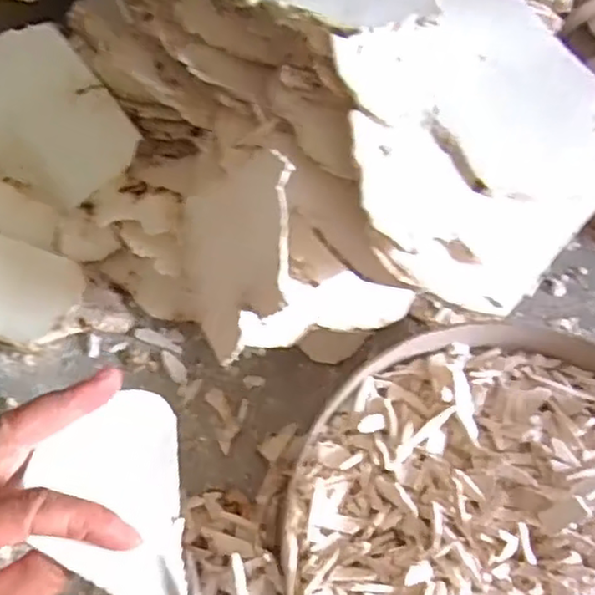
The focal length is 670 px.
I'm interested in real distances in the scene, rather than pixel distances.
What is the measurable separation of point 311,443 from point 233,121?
0.206 metres

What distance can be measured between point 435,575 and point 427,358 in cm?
14.8

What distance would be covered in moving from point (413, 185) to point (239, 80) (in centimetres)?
13.2

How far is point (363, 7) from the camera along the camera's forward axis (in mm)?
358

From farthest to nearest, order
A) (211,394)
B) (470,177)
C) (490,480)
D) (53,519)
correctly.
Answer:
(211,394)
(490,480)
(470,177)
(53,519)

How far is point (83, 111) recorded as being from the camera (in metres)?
0.475

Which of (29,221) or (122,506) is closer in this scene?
(122,506)

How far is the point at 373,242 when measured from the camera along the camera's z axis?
35.1 cm

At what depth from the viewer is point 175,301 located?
17.91 inches

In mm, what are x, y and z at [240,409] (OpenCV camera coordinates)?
(-39, 77, 459)

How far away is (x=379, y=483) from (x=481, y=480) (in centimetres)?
6.3

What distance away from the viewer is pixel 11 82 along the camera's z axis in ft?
1.649

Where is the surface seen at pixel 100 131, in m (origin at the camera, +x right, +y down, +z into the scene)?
(-0.133, -0.112, 0.465)

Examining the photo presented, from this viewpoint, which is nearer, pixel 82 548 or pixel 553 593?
pixel 82 548

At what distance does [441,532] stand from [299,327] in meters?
0.152

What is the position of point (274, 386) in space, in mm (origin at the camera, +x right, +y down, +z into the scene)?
(-16, 63, 475)

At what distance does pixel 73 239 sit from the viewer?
46.0 centimetres

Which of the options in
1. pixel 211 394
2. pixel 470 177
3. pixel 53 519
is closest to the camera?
pixel 53 519

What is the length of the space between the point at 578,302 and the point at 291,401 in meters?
0.245

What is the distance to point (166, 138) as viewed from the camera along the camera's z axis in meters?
0.486

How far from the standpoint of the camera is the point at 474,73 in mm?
394

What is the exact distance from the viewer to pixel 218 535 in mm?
384

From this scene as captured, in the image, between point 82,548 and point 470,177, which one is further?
point 470,177
